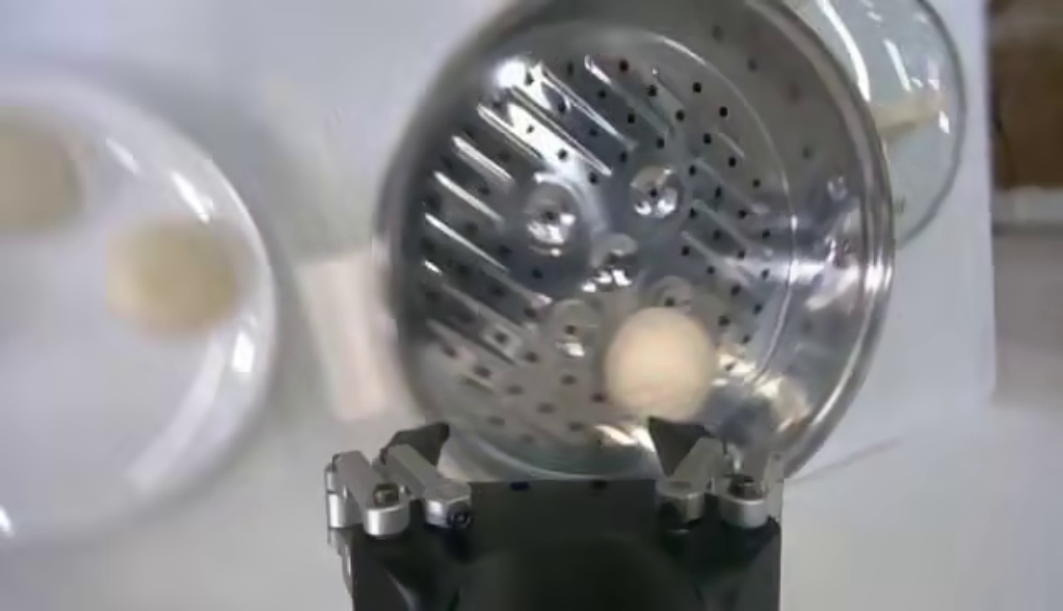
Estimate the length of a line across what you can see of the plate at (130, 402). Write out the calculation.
Physical span ≈ 28.5 cm
Edge pixels: (137, 110), (137, 508)
Apparent span = 508 - 110 = 398 px
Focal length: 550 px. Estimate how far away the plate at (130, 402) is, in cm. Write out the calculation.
Distance from the camera = focal length · physical span / apparent span = 550 · 28.5 / 398 = 39.4 cm
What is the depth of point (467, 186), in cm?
32.0
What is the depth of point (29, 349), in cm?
38.3
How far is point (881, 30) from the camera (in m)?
0.567
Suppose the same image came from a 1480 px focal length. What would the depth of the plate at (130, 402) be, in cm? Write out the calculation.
Distance from the camera = focal length · physical span / apparent span = 1480 · 28.5 / 398 = 106.0 cm
